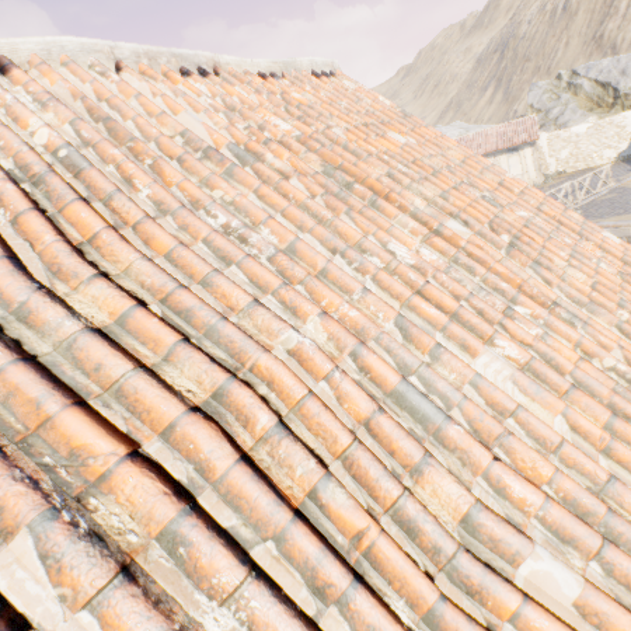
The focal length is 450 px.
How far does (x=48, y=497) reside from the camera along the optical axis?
1161 mm

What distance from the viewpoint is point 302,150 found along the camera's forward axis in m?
3.18

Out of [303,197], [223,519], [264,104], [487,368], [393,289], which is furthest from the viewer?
[264,104]

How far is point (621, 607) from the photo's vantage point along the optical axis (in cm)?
147

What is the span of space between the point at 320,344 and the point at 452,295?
3.34 feet

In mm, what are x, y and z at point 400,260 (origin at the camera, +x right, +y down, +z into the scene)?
(510, -340, 2627)

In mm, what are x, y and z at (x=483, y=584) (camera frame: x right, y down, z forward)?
(501, 787, 1384)

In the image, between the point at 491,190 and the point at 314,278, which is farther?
the point at 491,190

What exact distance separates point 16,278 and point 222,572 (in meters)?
1.15

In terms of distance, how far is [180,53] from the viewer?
352 cm

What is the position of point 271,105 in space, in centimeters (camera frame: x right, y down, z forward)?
(-36, -175, 360)

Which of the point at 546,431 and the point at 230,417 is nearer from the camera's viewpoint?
the point at 230,417

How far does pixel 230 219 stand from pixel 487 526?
171 cm

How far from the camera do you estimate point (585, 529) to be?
164 centimetres

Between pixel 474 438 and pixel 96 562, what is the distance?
1.31 m

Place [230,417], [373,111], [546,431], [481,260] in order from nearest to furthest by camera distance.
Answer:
[230,417] < [546,431] < [481,260] < [373,111]

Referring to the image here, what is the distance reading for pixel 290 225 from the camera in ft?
8.18

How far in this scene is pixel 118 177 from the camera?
2243 millimetres

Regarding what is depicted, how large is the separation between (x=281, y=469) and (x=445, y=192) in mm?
2815

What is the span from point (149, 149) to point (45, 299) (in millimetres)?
1258

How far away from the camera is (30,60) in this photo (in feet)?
8.75

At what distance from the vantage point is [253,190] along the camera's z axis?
2573 millimetres

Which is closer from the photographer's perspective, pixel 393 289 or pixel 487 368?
pixel 487 368
